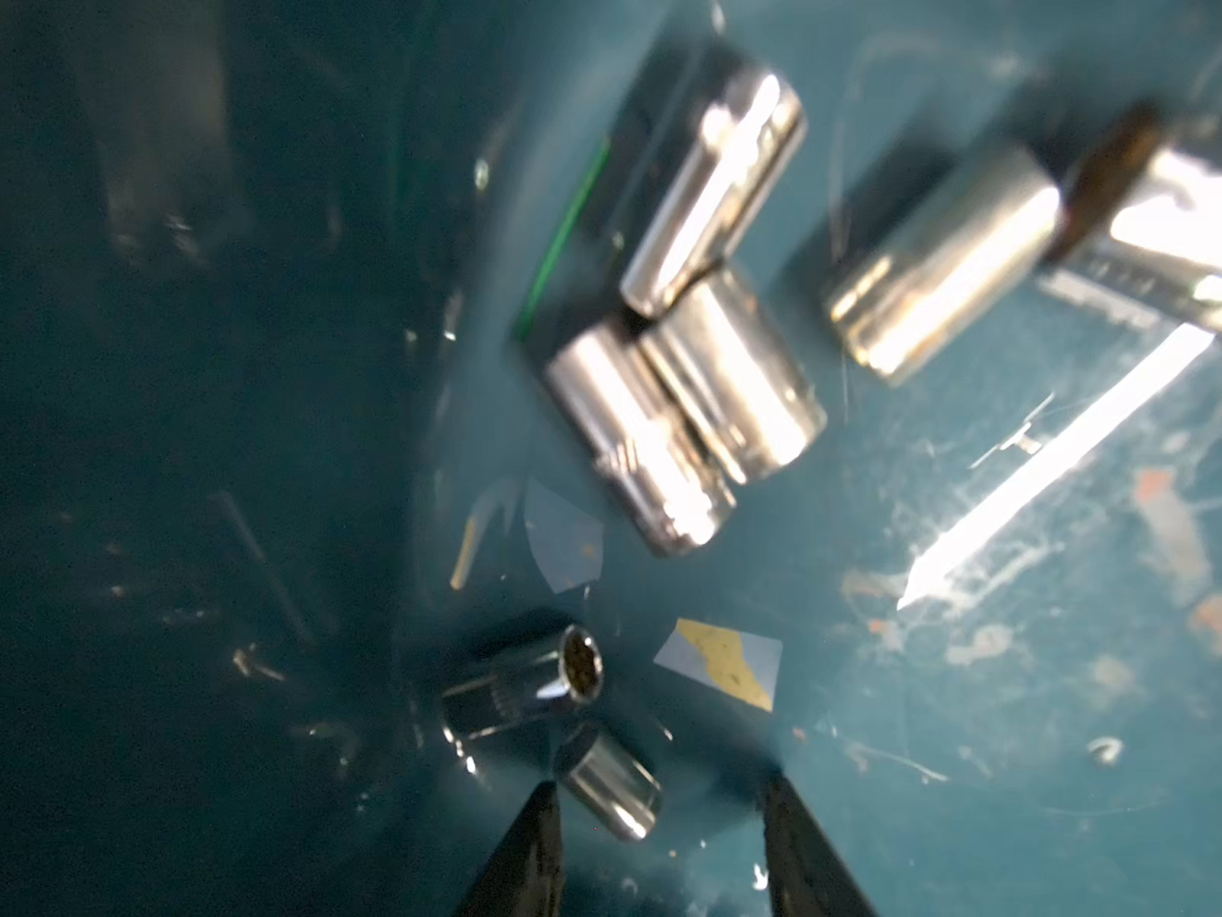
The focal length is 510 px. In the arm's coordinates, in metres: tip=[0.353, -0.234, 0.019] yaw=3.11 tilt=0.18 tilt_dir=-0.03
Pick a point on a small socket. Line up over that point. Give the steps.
Small socket: at (608, 781)
Where the gripper would land: (666, 766)
Gap right in the image ≈ -0.009 m
Gap up in the image ≈ 0.005 m, after correcting for the viewing angle (in raw pixels, the point is below the landing spot)
Image right, in the arm's axes = (cos(yaw), sin(yaw)) = (cos(3.11), sin(3.11)) = (-1.000, 0.032)
Image up, in the arm's axes = (-sin(yaw), cos(yaw)) = (-0.032, -1.000)
Move = gap right × image right + gap up × image up = -0.009 × (-1.000, 0.032) + 0.005 × (-0.032, -1.000) = (0.009, -0.005) m
New position = tip + move = (0.353, -0.234) + (0.009, -0.005) = (0.362, -0.239) m
Distance to move = √(0.009² + (-0.005)²) = 0.010 m
Lined up before the move (within 0.02 m)? 0.010 < 0.02, so yes
